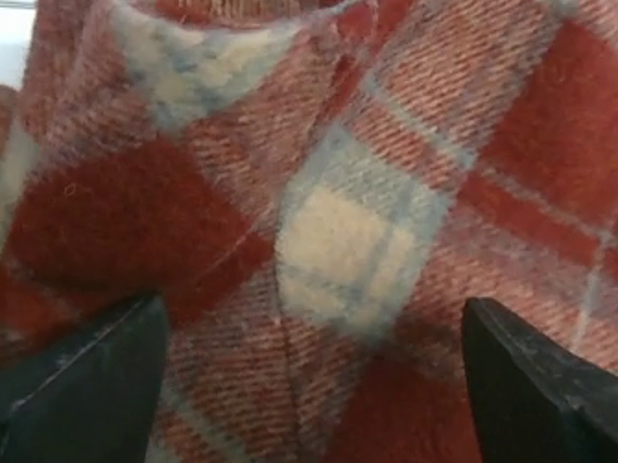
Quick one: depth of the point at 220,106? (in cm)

12.1 centimeters

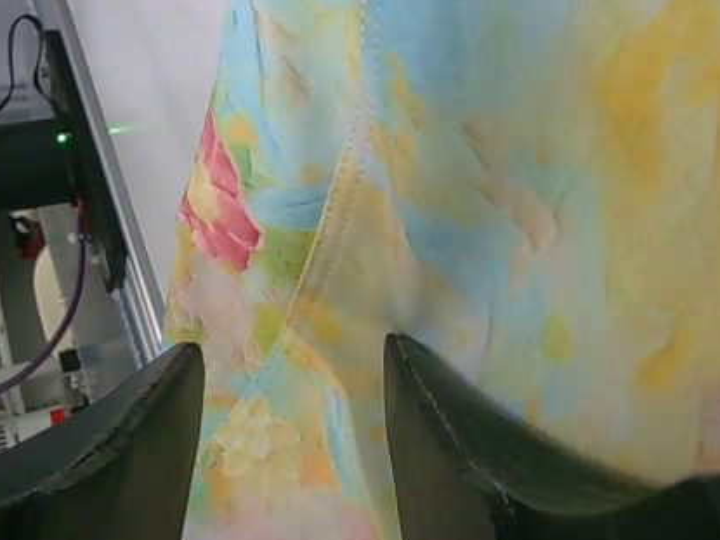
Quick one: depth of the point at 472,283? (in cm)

10.3 centimeters

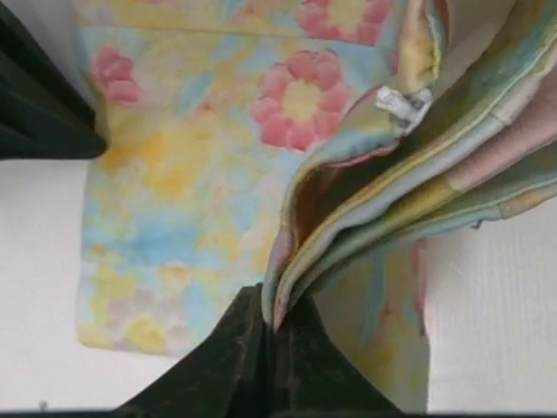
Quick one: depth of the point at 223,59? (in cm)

30.6 centimeters

